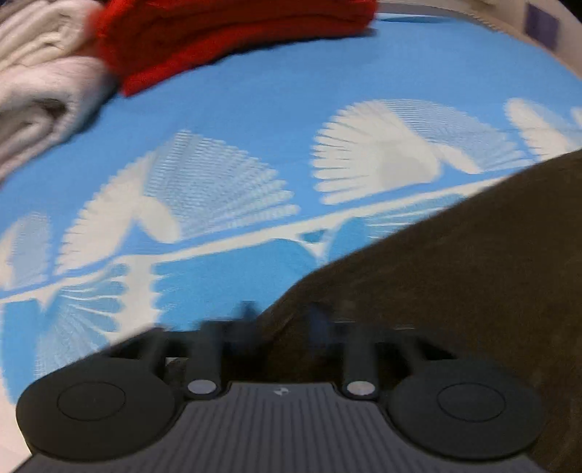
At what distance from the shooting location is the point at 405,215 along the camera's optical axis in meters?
0.204

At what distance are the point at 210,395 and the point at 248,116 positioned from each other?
12.22 inches

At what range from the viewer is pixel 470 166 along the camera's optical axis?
0.223 metres

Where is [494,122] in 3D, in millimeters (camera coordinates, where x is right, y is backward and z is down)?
(286, -259, -164)

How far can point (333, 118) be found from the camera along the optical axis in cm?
28.0

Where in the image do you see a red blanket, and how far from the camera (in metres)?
(226, 40), 0.403 metres

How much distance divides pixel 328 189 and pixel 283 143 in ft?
0.258

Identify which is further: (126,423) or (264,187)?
(264,187)

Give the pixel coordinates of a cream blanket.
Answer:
(40,80)

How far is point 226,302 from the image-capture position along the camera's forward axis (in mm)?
185

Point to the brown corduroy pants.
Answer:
(455, 273)

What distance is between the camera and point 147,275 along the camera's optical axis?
20.3 centimetres

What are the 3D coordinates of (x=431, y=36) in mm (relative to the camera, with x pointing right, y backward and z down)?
(359, -444, -506)

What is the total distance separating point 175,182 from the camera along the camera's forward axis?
25.5 centimetres

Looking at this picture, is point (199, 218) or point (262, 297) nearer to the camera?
point (262, 297)

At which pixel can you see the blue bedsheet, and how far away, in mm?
[291, 109], 298 mm

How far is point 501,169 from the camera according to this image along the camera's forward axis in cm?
21.7

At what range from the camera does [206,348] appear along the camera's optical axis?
0.261 ft

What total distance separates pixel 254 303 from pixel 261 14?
0.505m

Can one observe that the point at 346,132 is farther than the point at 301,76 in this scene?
No

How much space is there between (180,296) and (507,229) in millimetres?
271
